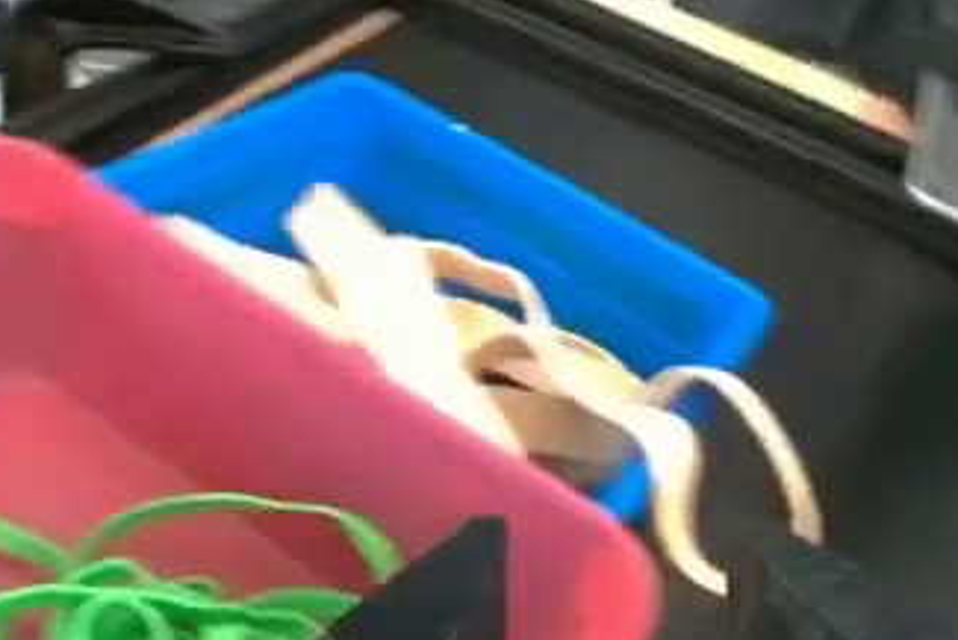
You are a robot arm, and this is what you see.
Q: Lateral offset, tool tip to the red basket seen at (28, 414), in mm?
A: left: 140 mm
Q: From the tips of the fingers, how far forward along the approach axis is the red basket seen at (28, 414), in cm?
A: 12.8 cm
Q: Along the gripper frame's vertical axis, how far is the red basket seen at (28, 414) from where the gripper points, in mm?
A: down: 32 mm
